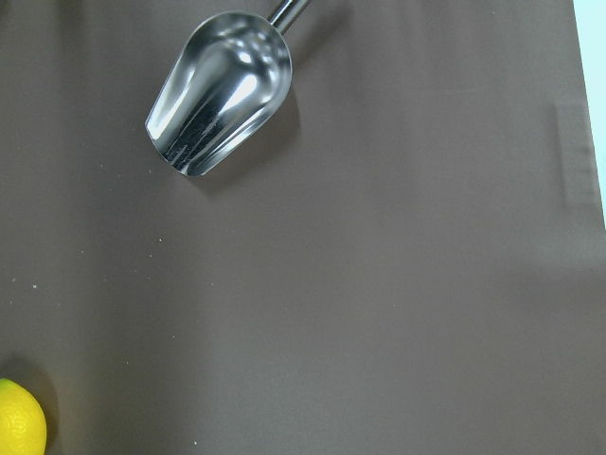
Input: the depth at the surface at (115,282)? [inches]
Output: 15.4
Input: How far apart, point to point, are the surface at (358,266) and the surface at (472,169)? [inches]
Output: 5.5
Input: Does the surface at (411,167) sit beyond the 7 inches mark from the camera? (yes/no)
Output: Yes.
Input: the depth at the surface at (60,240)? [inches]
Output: 15.5
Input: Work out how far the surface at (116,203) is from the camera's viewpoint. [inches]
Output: 15.6
